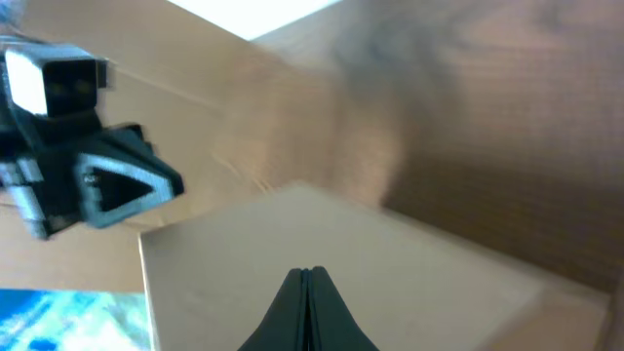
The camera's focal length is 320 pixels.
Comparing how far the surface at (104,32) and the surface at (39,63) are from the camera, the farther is the surface at (104,32).
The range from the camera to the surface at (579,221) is 19.2 cm.
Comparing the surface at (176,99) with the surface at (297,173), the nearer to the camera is the surface at (297,173).
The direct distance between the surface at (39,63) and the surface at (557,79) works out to 34.1 cm.
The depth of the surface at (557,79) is 21.8 cm.
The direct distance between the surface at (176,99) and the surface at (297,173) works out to 55.9 cm.
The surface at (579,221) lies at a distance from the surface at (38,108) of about 35.3 cm.
